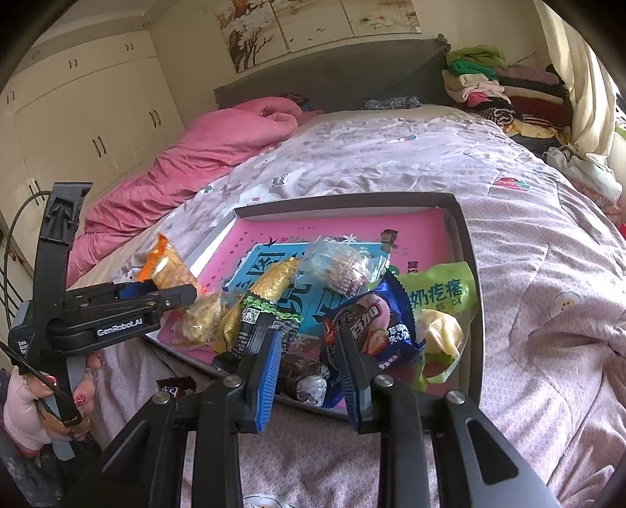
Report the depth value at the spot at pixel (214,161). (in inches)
27.4
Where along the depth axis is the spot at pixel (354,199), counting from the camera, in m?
0.270
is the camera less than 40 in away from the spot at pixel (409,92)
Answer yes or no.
No
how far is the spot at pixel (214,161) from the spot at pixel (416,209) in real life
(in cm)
69.9
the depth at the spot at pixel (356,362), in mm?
90
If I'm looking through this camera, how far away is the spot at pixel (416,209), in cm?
24.1
